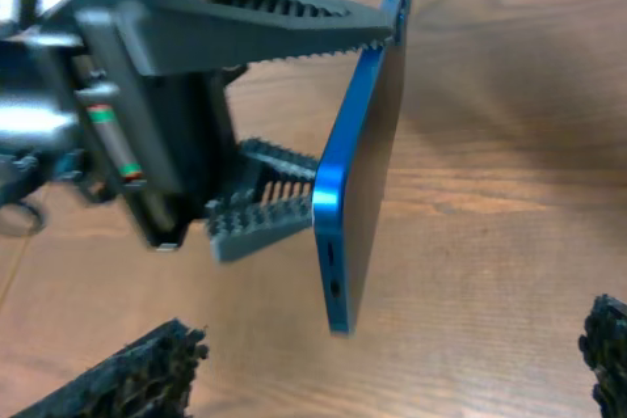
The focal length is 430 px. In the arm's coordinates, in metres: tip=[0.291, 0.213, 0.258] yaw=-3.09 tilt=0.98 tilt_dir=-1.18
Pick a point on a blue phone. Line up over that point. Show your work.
Blue phone: pixel (346, 199)
Where the gripper would land: (539, 394)
Offset right in the image ≈ -0.005 m
Offset up in the image ≈ 0.036 m
Image right, in the arm's axes = (cos(yaw), sin(yaw)) = (cos(-3.09), sin(-3.09)) = (-0.999, -0.052)
Image up, in the arm's axes = (-sin(yaw), cos(yaw)) = (0.052, -0.999)
Move = offset right × image right + offset up × image up = -0.005 × (-0.999, -0.052) + 0.036 × (0.052, -0.999) = (0.007, -0.036) m
Target = tip + move = (0.291, 0.213) + (0.007, -0.036) = (0.298, 0.177) m
Distance to move = √(0.007² + (-0.036)²) = 0.037 m
Already lined up (within 0.02 m)? 0.037 ≥ 0.02, so no
